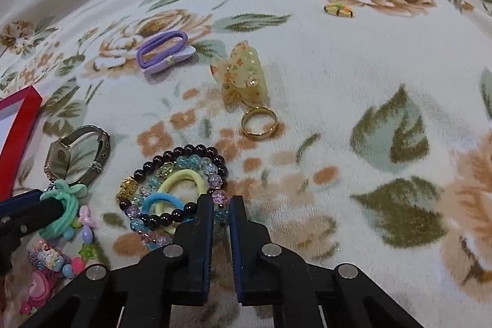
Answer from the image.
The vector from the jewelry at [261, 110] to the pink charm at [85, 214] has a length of 14.1cm.
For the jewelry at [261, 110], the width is 2.4cm.
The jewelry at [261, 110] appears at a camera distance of 16.3cm.
